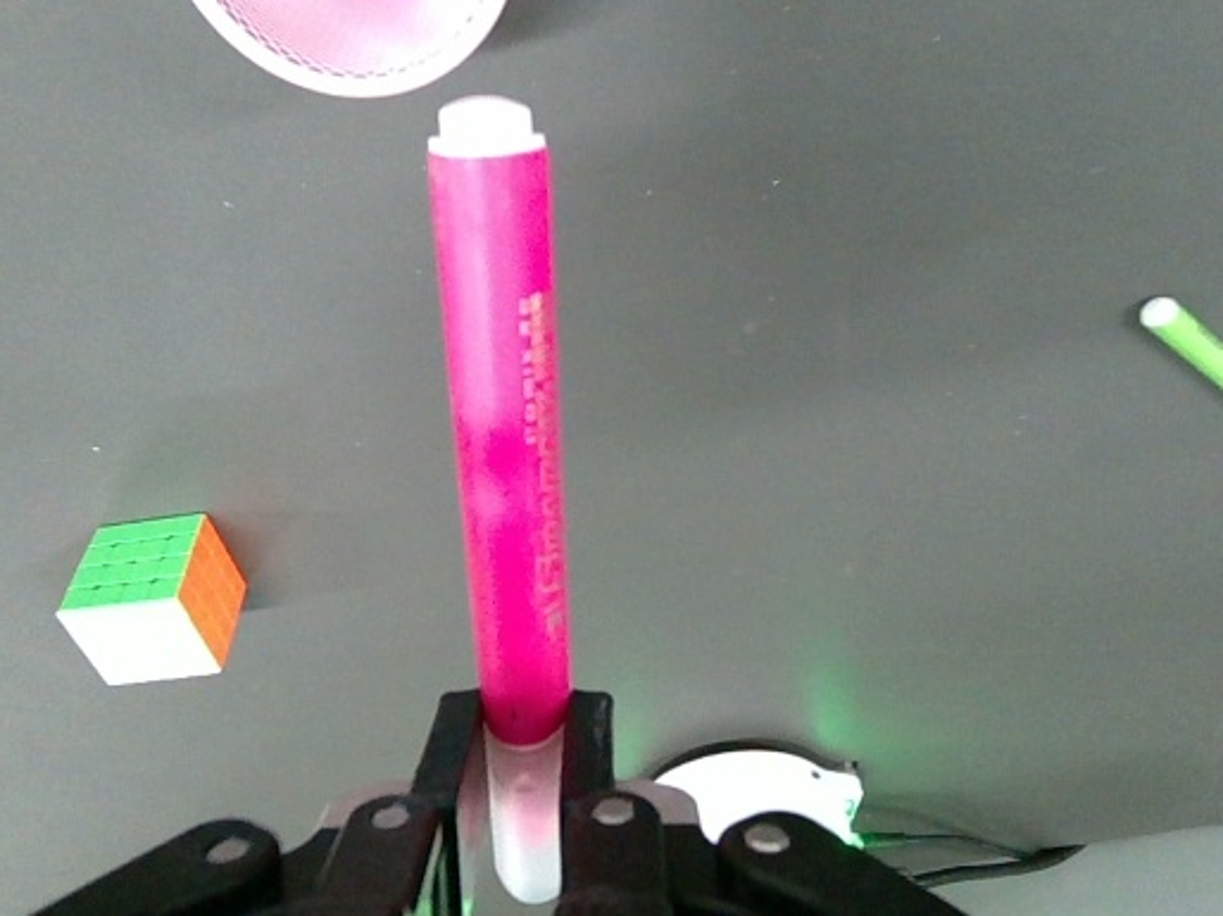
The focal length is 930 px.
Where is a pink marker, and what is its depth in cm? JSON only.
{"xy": [491, 196], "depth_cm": 11.5}
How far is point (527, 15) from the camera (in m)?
0.335
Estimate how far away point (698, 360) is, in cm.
43.6
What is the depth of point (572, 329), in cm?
42.1
